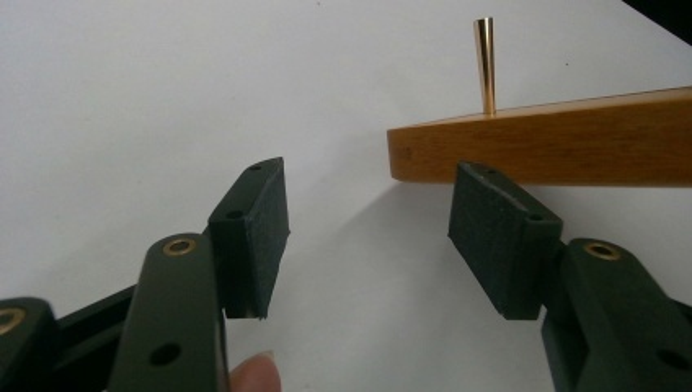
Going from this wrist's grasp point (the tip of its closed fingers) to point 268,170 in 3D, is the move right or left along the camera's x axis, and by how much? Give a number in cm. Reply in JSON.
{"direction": "left", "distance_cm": 2.6}

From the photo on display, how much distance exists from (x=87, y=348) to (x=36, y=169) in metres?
0.110

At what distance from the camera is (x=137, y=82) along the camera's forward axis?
169mm

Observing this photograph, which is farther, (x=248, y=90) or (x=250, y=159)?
(x=248, y=90)

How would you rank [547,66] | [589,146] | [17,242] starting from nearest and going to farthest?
[589,146]
[17,242]
[547,66]

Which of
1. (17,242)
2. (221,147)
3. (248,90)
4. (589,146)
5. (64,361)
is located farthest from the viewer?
(248,90)

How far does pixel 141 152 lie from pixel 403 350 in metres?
0.135

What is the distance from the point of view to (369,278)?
147mm

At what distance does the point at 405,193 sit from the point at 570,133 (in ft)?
0.286

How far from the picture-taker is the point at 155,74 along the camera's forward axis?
17.4 cm

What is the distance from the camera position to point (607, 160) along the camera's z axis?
0.097 meters

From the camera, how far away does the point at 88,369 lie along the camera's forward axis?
6.1 cm

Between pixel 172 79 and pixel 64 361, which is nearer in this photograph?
pixel 64 361

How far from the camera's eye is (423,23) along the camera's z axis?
10.49 inches

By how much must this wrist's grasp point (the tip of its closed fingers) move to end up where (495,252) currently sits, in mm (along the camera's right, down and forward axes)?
(32, 18, -21)

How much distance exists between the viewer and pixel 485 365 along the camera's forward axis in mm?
141

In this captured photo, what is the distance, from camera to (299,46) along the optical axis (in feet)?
0.705

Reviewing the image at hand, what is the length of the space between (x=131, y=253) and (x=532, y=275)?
12.9 cm

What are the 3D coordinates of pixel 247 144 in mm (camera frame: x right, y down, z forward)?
(-47, -24, 167)

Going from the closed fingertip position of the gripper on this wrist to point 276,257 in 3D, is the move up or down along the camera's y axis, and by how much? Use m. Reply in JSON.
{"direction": "down", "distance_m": 0.021}

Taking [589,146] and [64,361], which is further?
[589,146]

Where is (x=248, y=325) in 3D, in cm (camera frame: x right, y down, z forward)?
(-3.5, 4.6, 12.6)

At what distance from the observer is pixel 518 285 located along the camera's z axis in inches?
3.18

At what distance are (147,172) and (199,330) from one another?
0.376ft

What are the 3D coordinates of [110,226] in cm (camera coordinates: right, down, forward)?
(-8.8, 1.1, 13.0)

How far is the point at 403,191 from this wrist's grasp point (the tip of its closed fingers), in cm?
7.3

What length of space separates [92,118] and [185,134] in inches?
1.51
